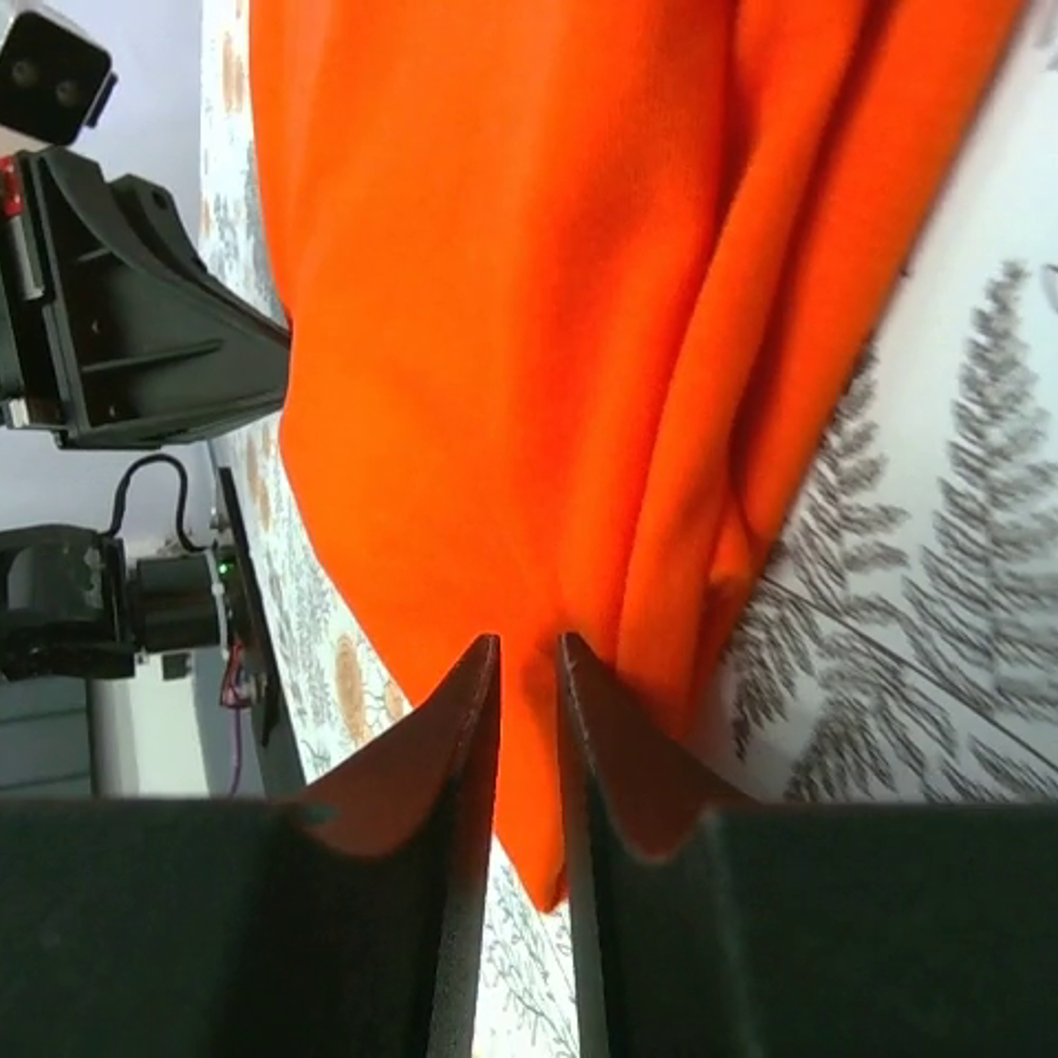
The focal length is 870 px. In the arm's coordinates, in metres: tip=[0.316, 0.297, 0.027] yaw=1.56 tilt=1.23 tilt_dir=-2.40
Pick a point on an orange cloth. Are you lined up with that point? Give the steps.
Orange cloth: pixel (587, 241)
Where the gripper would land, going straight down: (535, 649)
Gap right in the image ~ 0.027 m
Gap up in the image ~ 0.063 m
Image right, in the arm's axes = (cos(yaw), sin(yaw)) = (cos(1.56), sin(1.56)) = (0.011, 1.000)
Image up, in the arm's axes = (-sin(yaw), cos(yaw)) = (-1.000, 0.011)
Move = gap right * image right + gap up * image up = 0.027 * (0.011, 1.000) + 0.063 * (-1.000, 0.011) = (-0.063, 0.028) m
New position = tip + move = (0.316, 0.297) + (-0.063, 0.028) = (0.253, 0.325) m
Distance to move = sqrt((-0.063)**2 + 0.028**2) = 0.069 m
Lined up (within 0.02 m)? 0.069 >= 0.02, so no
